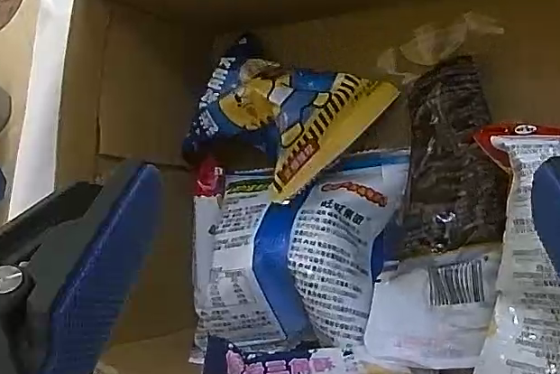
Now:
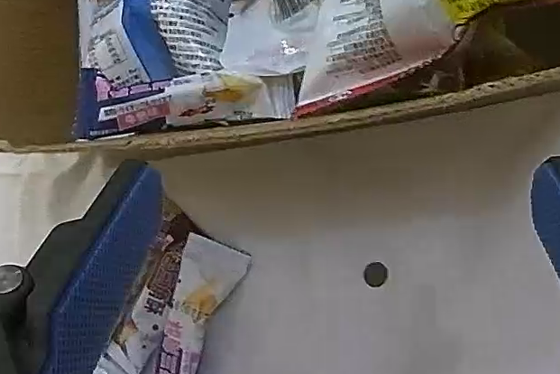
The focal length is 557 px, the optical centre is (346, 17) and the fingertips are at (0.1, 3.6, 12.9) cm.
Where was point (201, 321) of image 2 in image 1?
out of view
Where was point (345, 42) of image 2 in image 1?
out of view
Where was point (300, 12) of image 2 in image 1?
[460, 305]
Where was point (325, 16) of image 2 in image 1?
[495, 350]
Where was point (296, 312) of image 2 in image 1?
out of view
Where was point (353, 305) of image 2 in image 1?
out of view
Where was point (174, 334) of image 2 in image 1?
out of view
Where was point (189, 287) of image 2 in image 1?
out of view
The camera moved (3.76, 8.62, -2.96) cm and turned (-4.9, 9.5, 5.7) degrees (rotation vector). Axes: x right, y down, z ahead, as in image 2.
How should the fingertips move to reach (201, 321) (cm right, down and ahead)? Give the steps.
In image 1: out of view, so can't triangulate
Depth ≈ 20.8 cm
Right of the camera ≈ -6.2 cm
Down from the camera ≈ 13.0 cm
Offset = (right, down, depth) - fingertips = (-6.2, 13.0, 20.8) - (0.1, 3.6, 12.9) = (-6.3, 9.4, 7.9) cm
Would the fingertips close on that exact spot? no
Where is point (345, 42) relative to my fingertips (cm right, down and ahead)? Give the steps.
In image 1: out of view, so can't triangulate
Depth ≈ 17.5 cm
Right of the camera = (x - centre x) * depth / focal length = (345 - 346) * 17.5 / 557 = 0.0 cm
Down from the camera = (y - centre y) * depth / focal length = (42 - 17) * 17.5 / 557 = 0.8 cm
Offset = (right, down, depth) - fingertips = (0.0, 0.8, 17.5) - (0.1, 3.6, 12.9) = (-0.1, -2.8, 4.6) cm
Would the fingertips close on that exact spot? no
